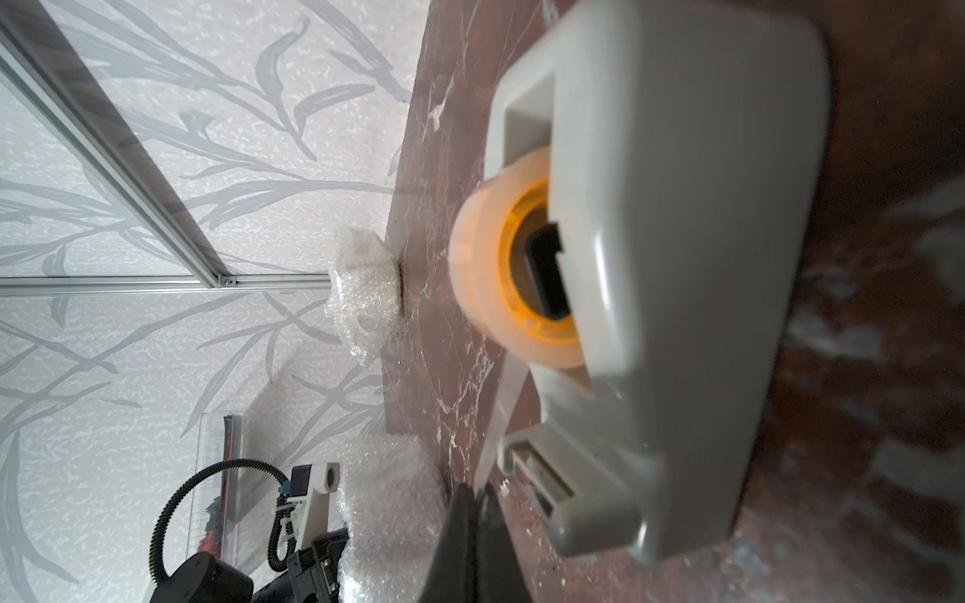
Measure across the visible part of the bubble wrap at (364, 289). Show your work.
Physical size ≈ 20.1 cm
Edges: (358, 361), (370, 231)
Size in the image = √((370 − 358)² + (361 − 231)²) = 131 px
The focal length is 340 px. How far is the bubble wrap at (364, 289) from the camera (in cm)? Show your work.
Distance = focal length × physical size / size in the image = 340 × 20.1 / 131 = 52.2 cm
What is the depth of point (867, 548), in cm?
6.3
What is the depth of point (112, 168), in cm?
45.7
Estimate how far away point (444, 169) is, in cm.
30.0
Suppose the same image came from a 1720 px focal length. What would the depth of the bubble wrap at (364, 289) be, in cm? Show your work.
Distance = focal length × physical size / size in the image = 1720 × 20.1 / 131 = 263.9 cm
